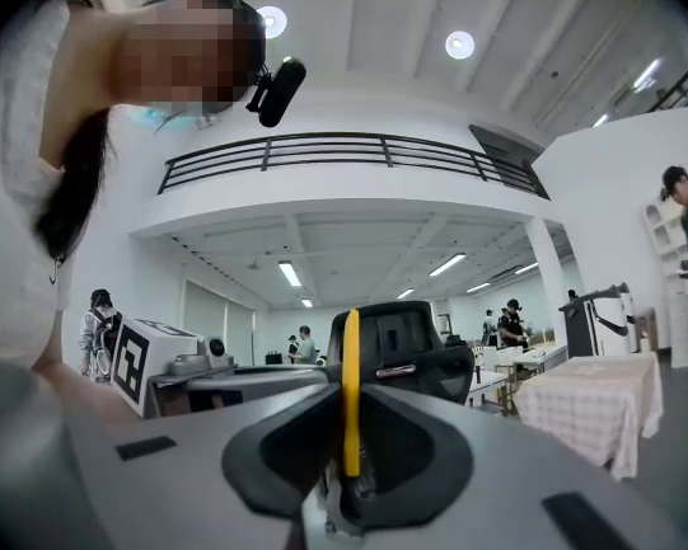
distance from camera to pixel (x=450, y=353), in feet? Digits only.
1.4
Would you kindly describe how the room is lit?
Brightly lit by ceiling lights
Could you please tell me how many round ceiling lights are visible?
Two round lights
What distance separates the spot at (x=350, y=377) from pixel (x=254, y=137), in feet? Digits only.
11.0
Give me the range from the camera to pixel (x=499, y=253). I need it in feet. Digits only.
11.6
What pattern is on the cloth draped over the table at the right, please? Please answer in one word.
Checkered
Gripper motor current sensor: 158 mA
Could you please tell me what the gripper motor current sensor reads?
The gripper motor current sensor reads 158 mA.
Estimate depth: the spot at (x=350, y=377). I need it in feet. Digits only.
0.3
